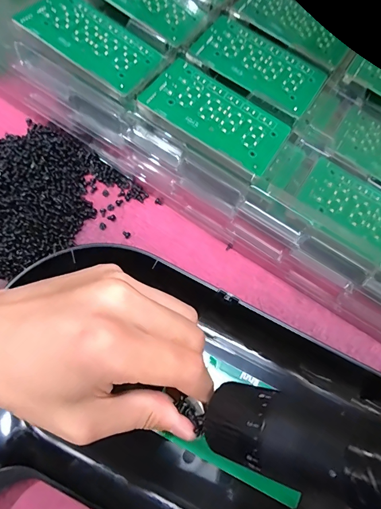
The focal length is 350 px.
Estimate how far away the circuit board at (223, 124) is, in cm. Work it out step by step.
Opposite edges: (156, 79), (276, 153)
Physical size ≈ 10.6 cm
Size in pixels = √((276 - 156)² + (153 - 79)²) = 141 px
Depth = focal length · physical size / size in pixels = 350 · 10.6 / 141 = 26.3 cm
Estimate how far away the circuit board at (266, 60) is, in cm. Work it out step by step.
Opposite edges: (203, 33), (313, 99)
Physical size ≈ 10.7 cm
Size in pixels = √((313 - 203)² + (99 - 33)²) = 128 px
Depth = focal length · physical size / size in pixels = 350 · 10.7 / 128 = 29.3 cm
